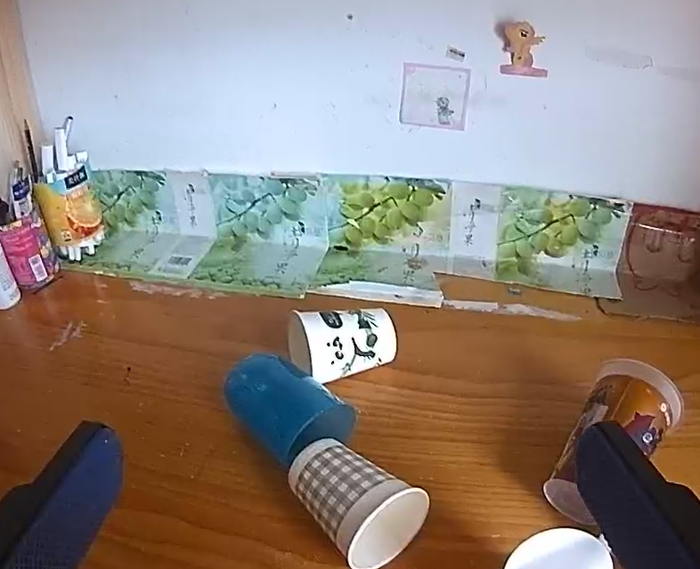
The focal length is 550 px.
Seen from the camera, the panda-print cup near (342, 345) lies at a depth of 0.469 metres.
Looking at the checked paper cup near (354, 499) and the spot at pixel (40, 115), what sits nearer the lens is the checked paper cup near (354, 499).
The range from the camera to the blue cup near (285, 406) is 0.406 metres.
Looking through the camera, the spot at pixel (81, 324) is about 0.582 metres away.
The spot at pixel (194, 557) lies at roughly 0.356 metres from the camera.
Between the spot at pixel (277, 107) and the spot at pixel (18, 461), the lens is nearest to the spot at pixel (18, 461).
The camera is separated from the spot at pixel (40, 337) by 0.564 metres.
